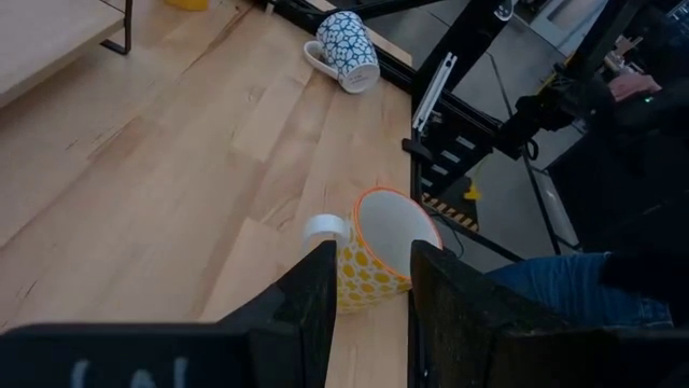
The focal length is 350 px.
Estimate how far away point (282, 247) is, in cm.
34.7
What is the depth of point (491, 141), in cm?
75.2
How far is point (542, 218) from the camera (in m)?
2.727
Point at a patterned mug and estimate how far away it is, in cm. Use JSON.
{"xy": [342, 44], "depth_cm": 54.4}
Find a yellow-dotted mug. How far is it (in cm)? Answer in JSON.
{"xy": [389, 221], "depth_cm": 31.4}
